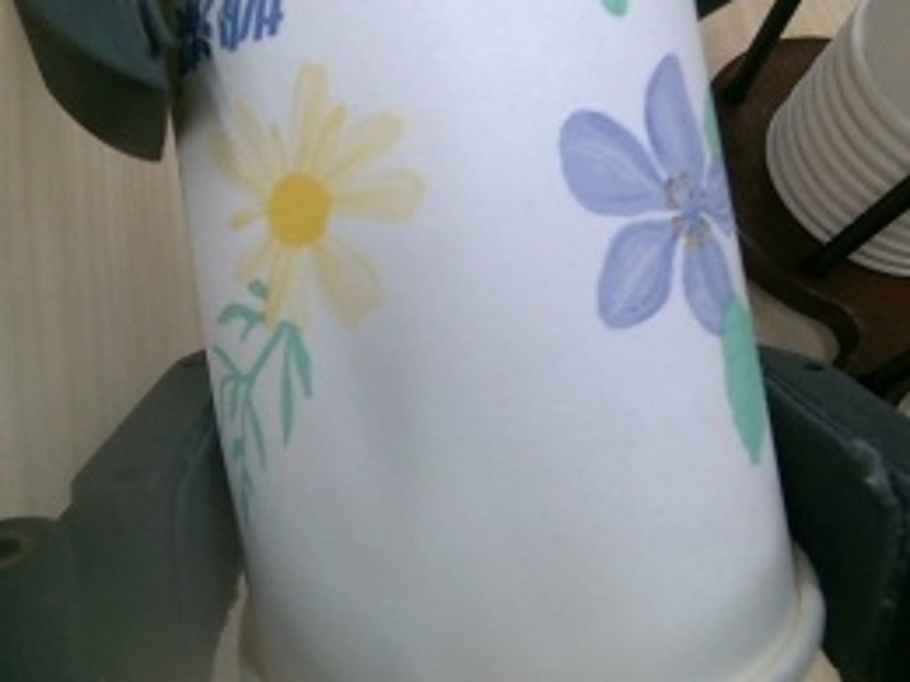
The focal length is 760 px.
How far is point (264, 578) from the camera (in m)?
0.073
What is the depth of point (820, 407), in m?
0.078
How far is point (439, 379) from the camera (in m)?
0.062
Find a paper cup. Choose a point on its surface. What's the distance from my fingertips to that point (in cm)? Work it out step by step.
Where the fingertips would meet: at (485, 390), depth: about 11.2 cm
Paper cup: at (533, 599), depth: about 6.2 cm
Ahead = object depth - fingertip depth = 6.2 - 11.2 = -5.0 cm
Right of the fingertips: about 0.0 cm
Down from the fingertips: about 1.4 cm
Distance = sqrt(ahead^2 + right^2 + down^2) = sqrt((-5.0)^2 + 0.0^2 + 1.4^2) = 5.2 cm
